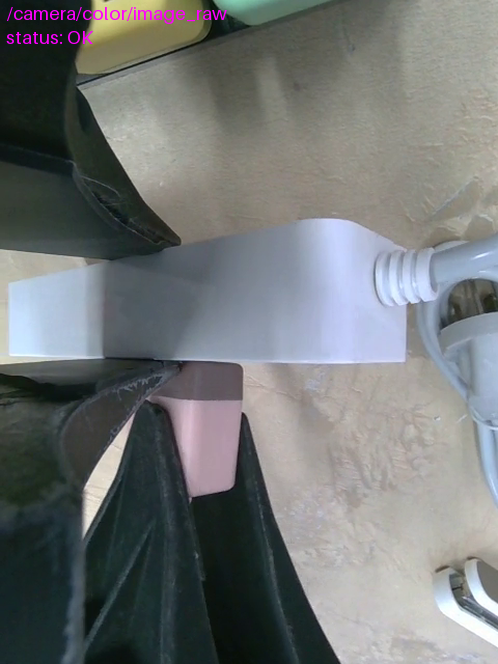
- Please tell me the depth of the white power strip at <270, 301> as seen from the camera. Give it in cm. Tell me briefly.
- Roughly 10.1 cm from the viewpoint.
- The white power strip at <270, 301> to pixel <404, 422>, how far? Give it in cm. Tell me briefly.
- Best guess: 18.1 cm.
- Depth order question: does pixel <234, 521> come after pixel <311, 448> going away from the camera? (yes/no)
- No
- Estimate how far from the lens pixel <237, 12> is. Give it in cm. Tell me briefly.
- 9.4 cm from the camera.
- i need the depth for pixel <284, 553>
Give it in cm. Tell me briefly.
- I'd estimate 15.2 cm.
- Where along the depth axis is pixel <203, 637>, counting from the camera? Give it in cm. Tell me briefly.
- About 12.0 cm.
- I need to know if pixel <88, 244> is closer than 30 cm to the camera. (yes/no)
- Yes
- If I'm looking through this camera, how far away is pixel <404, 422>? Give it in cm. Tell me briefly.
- Depth: 25.1 cm.
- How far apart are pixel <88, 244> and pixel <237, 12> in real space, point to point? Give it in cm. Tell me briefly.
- My estimate is 6.1 cm.
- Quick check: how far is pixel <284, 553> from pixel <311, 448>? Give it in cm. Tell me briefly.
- Roughly 12.3 cm in a straight line.
